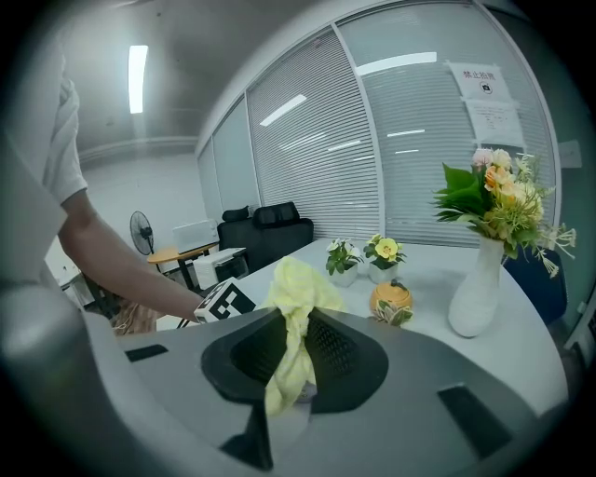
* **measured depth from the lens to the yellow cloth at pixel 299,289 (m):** 0.11
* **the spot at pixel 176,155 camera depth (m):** 2.21
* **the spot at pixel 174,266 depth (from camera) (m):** 2.47
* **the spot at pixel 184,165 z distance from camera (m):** 2.40
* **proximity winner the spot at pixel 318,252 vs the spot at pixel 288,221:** spot at pixel 318,252
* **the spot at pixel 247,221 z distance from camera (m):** 1.39
